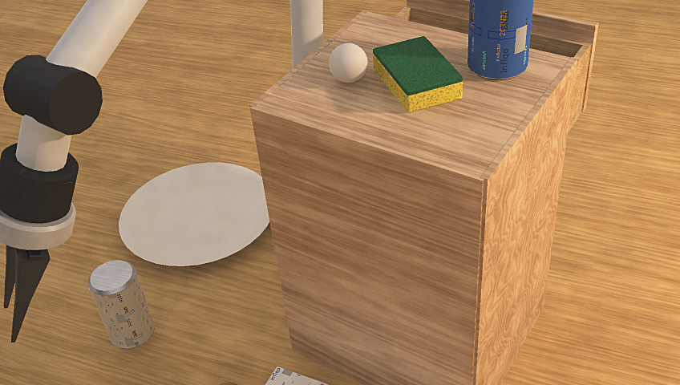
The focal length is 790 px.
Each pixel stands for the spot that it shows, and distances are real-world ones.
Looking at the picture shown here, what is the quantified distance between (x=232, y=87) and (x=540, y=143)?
3.101ft

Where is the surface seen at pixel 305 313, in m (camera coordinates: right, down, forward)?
(-0.046, 0.159, 1.048)

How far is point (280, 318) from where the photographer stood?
117.3 cm

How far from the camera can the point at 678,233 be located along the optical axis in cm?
124.8

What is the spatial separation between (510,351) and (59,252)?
2.462ft

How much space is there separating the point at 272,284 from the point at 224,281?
77mm

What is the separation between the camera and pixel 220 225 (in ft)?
4.38

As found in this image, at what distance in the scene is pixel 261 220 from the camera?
51.98 inches

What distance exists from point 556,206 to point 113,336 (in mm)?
639

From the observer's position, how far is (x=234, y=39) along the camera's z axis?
6.020 feet

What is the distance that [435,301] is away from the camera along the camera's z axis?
88.3 cm

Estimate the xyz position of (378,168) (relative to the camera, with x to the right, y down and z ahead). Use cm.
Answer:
(3.9, -2.4, 80.6)

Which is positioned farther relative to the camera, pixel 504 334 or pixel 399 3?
pixel 399 3

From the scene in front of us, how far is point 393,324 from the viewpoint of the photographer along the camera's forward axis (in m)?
0.95

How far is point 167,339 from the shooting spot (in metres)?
1.16

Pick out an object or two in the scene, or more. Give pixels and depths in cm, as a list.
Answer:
- sponge [417, 74]: 83.7 cm
- can [121, 304]: 108.9 cm
- ball [348, 62]: 85.5 cm
- plate [195, 214]: 136.3 cm

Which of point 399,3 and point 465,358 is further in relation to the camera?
point 399,3

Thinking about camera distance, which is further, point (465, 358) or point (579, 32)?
point (579, 32)
